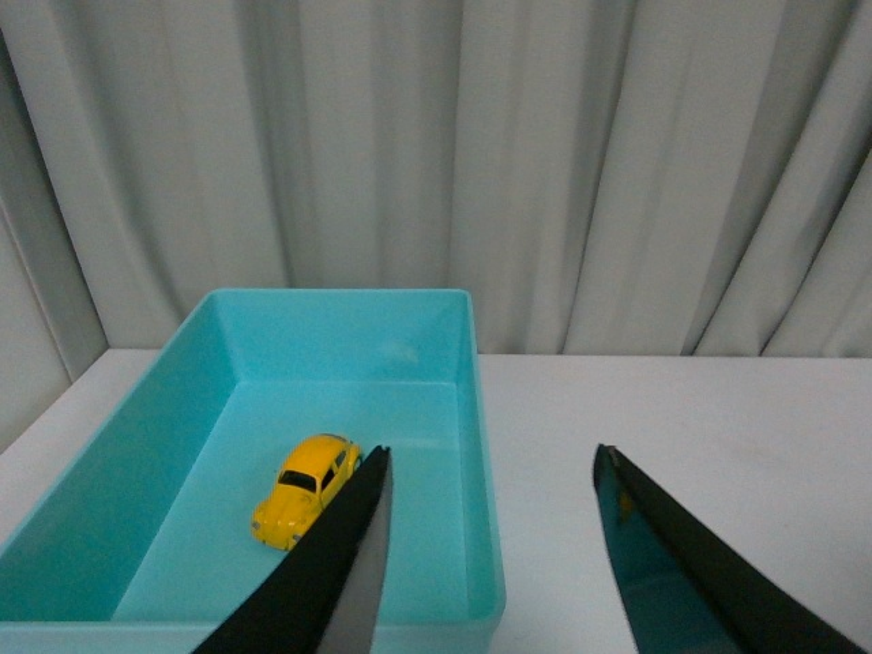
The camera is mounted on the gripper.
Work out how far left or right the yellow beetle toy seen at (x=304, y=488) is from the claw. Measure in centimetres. The left/right displacement of the yellow beetle toy seen at (x=304, y=488) relative to the tool tip is 10.2 centimetres left.
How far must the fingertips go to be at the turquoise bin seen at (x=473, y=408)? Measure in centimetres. The gap between the jaw tips and the turquoise bin seen at (x=473, y=408) is about 27.9 centimetres.
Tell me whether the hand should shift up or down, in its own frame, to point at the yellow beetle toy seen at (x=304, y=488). For pointing at the yellow beetle toy seen at (x=304, y=488), the required vertical shift in the gripper's own frame is down.
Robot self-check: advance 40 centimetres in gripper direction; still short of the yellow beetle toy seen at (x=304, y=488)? Nope.
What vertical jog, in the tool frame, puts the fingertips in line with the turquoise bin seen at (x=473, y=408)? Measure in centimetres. The up/down move of the end effector in its own frame that lines it up with the turquoise bin seen at (x=473, y=408) is 16.4 centimetres down.
